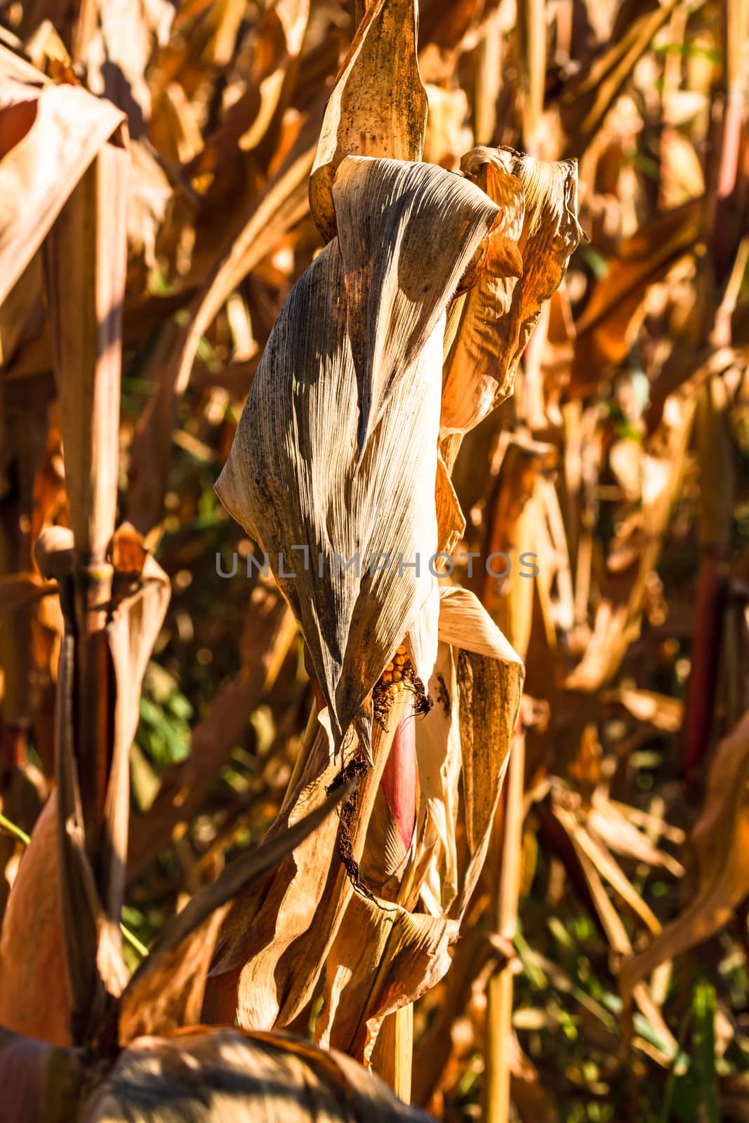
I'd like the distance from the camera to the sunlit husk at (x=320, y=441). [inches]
19.5 inches
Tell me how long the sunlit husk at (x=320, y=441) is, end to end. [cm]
20.0 centimeters
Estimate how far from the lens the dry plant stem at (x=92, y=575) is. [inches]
22.8 inches
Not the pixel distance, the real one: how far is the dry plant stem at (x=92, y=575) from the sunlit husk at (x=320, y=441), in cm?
13.5 centimeters
